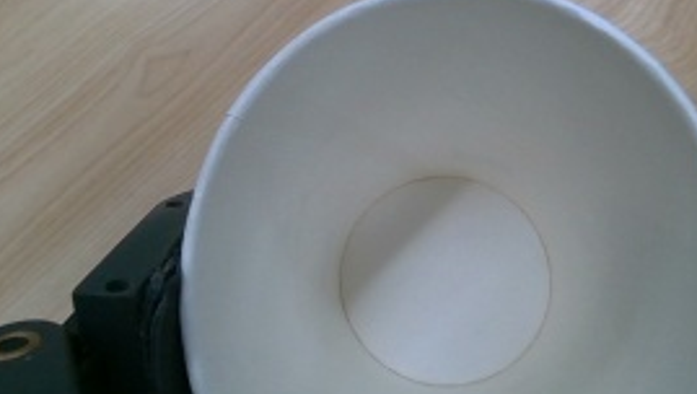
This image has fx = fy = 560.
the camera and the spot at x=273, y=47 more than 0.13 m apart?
Yes
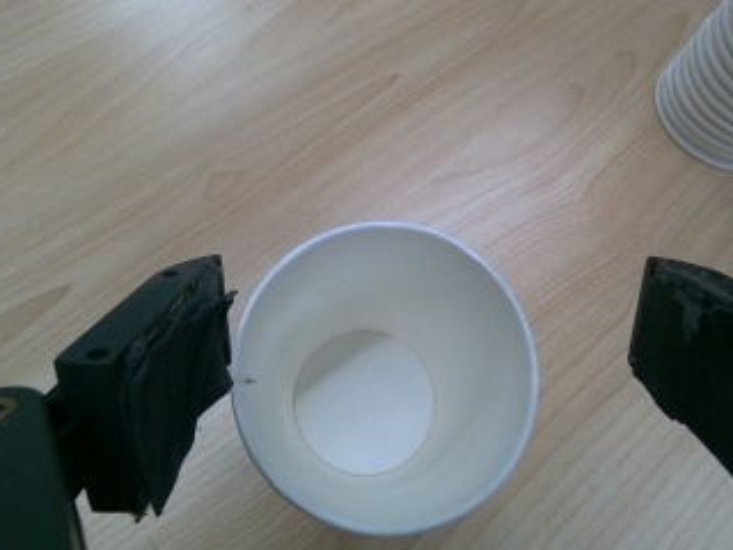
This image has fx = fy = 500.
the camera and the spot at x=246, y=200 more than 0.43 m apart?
No
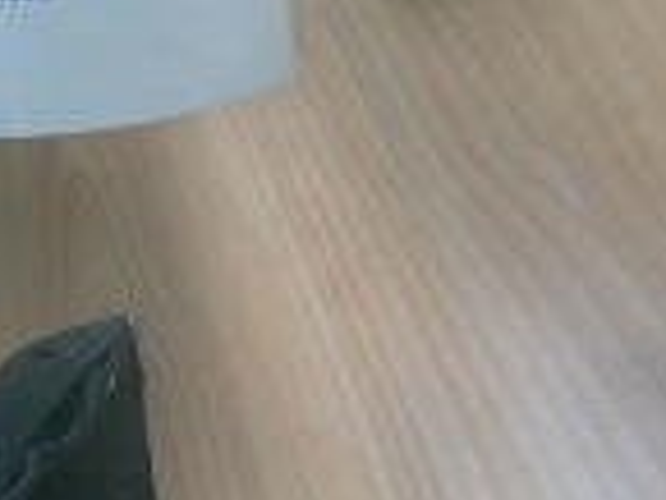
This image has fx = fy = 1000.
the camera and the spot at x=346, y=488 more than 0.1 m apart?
Yes
